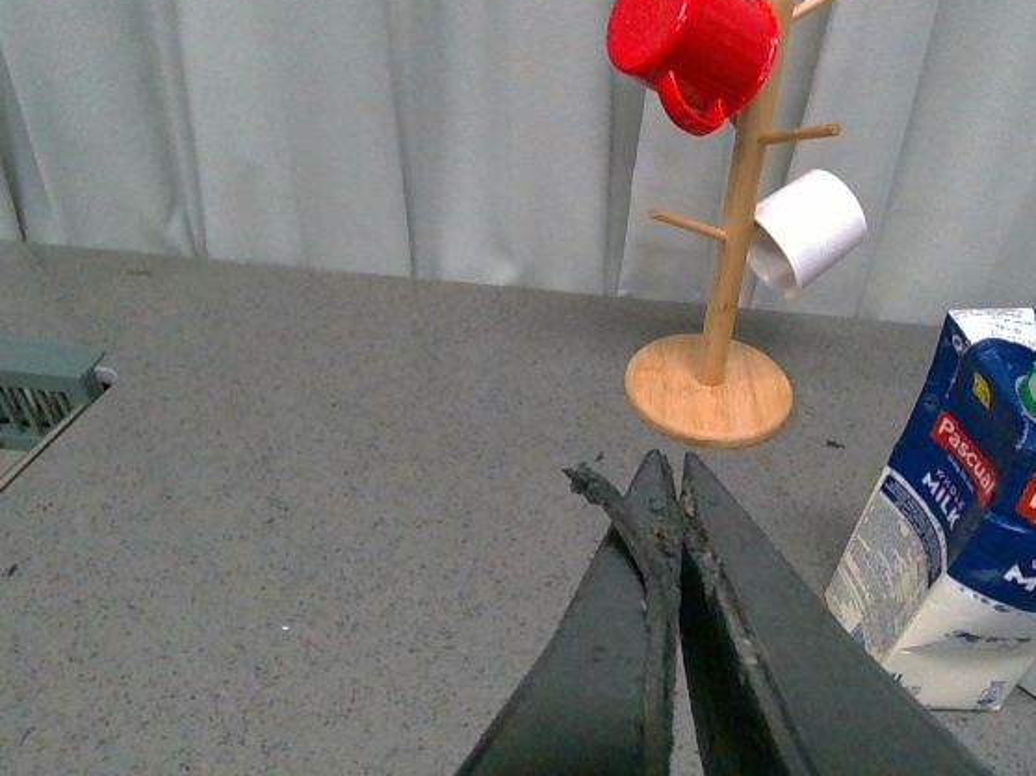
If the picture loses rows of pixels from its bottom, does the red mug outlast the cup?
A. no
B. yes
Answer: B
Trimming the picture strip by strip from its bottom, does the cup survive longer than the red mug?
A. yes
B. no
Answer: B
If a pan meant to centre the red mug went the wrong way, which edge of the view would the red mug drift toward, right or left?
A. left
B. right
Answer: B
